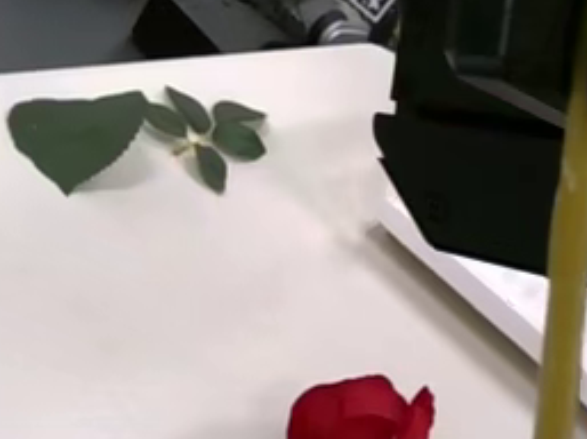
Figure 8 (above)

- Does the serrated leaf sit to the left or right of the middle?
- Left
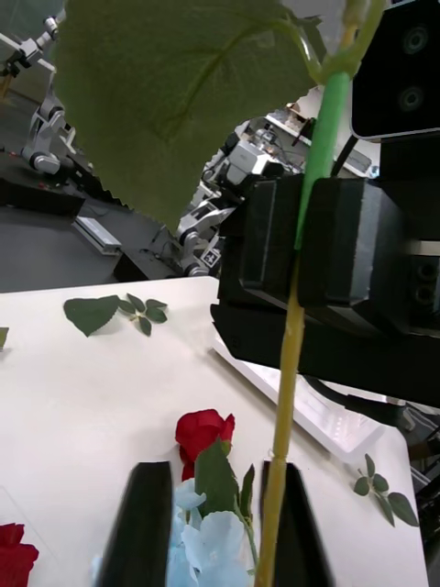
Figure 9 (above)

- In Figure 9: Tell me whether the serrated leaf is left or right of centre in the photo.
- Left
